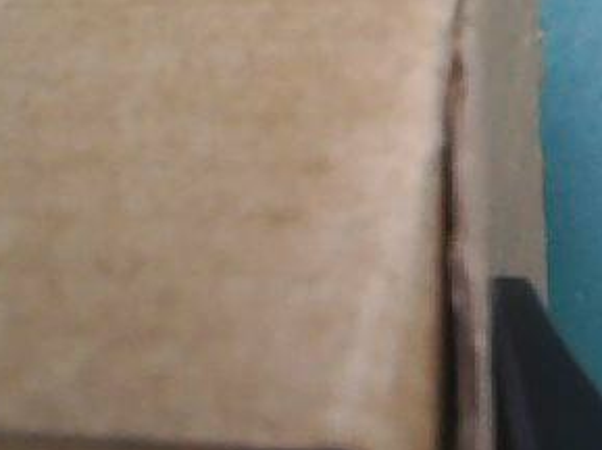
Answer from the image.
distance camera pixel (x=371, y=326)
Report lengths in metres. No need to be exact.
0.08m
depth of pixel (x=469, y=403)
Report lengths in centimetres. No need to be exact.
9cm
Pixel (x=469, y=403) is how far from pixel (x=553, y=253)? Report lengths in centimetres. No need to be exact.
19cm
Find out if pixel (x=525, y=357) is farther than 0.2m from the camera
Nope
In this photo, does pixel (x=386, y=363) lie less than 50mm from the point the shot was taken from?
Nope
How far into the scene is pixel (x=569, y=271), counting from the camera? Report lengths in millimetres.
272mm
